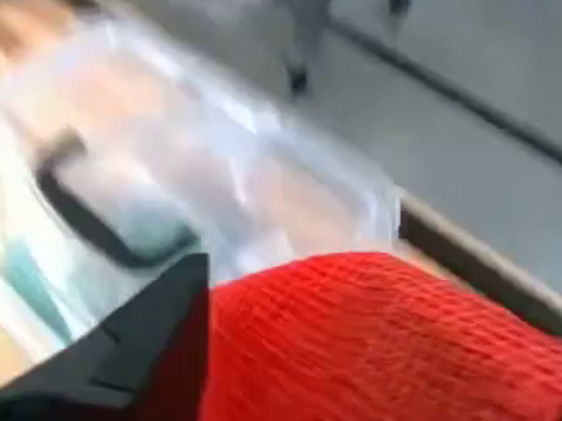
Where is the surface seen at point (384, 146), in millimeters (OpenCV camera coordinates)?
(277, -174, 1526)

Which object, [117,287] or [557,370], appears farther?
[117,287]

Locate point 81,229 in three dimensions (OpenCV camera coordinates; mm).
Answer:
(-104, 10, 280)

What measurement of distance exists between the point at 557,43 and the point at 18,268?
6.553ft

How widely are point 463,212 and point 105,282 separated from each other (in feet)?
4.216

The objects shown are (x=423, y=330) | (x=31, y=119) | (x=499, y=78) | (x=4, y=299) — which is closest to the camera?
(x=423, y=330)

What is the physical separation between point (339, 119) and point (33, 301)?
1367 millimetres

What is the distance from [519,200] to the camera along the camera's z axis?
1479 mm

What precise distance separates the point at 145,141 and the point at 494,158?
1.400m

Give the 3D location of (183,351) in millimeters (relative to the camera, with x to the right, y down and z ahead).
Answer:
(-14, 20, 78)

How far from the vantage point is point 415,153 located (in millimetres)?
1527

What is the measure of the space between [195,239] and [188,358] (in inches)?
8.06

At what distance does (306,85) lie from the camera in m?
1.633

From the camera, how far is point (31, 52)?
1.856ft

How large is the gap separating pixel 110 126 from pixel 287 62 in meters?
1.315

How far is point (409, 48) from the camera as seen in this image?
1.775 meters

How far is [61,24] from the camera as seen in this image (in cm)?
59.5

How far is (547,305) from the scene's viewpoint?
44.9 centimetres

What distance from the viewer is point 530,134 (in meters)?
1.605

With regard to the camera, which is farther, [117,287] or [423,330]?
[117,287]

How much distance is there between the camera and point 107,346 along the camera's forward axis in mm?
66

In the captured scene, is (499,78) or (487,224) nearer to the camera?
(487,224)

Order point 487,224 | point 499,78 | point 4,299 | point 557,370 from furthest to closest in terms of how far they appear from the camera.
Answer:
point 499,78
point 487,224
point 4,299
point 557,370
